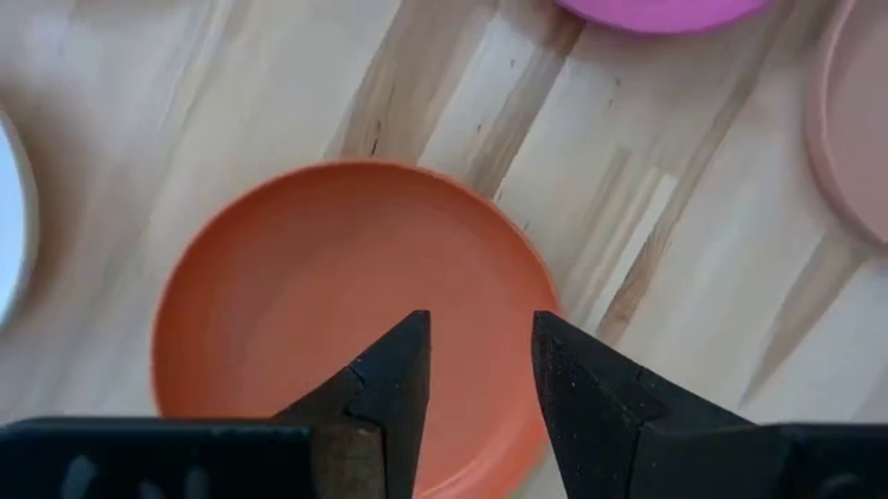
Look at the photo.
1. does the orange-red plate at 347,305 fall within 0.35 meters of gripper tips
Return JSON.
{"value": true}
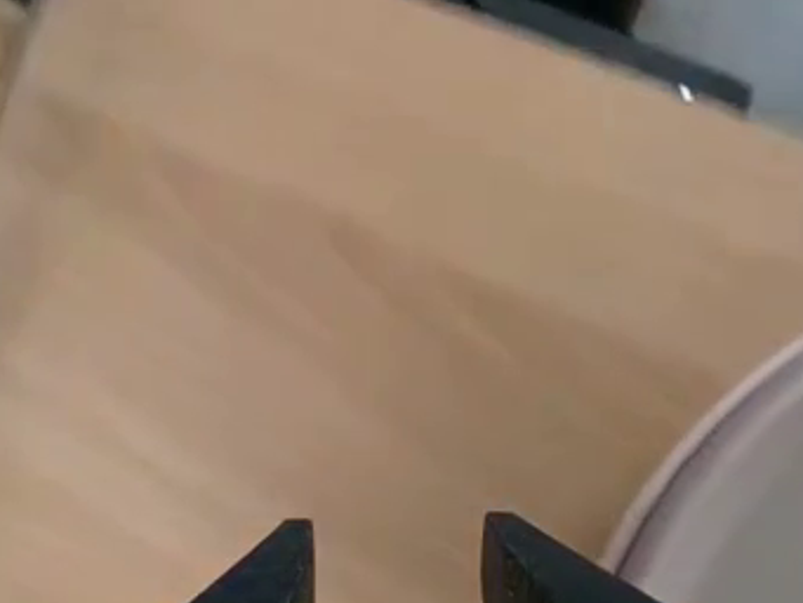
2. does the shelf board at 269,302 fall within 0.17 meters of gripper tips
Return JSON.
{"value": true}
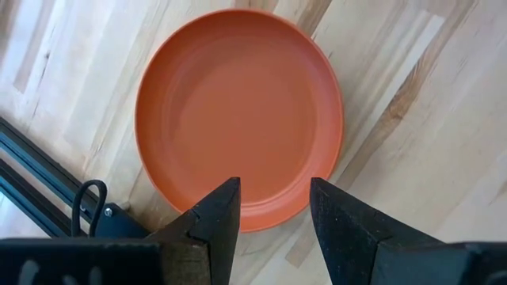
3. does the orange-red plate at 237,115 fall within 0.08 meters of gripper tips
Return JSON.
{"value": false}
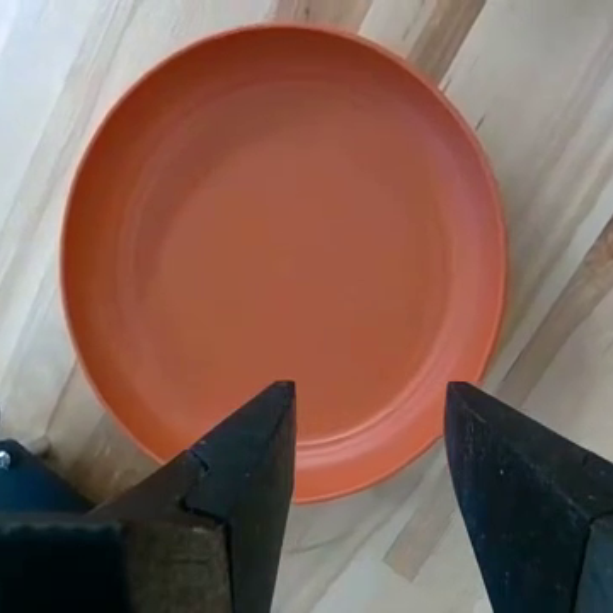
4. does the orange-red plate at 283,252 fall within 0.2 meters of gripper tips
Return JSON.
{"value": true}
